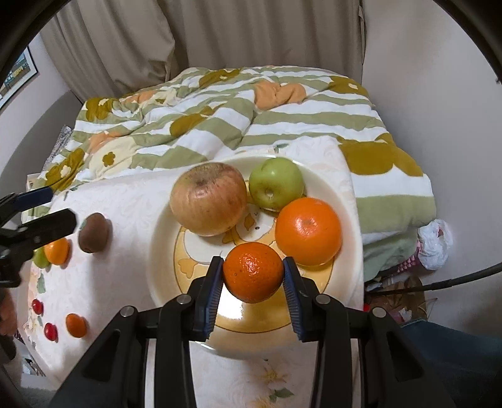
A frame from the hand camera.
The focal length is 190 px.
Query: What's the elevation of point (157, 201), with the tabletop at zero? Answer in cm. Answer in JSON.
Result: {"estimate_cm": 0.0}
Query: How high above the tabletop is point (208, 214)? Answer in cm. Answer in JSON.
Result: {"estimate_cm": 5.6}
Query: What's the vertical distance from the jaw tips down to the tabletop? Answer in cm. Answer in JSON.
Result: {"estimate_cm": 5.3}
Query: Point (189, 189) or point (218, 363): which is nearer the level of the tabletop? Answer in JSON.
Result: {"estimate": "point (218, 363)"}
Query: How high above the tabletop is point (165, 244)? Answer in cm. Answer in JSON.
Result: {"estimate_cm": 1.8}
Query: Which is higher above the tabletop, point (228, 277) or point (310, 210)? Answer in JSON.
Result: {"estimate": "point (228, 277)"}
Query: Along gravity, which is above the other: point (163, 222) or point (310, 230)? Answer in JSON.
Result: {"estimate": "point (310, 230)"}
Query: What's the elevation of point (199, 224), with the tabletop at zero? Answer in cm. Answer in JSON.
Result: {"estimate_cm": 4.9}
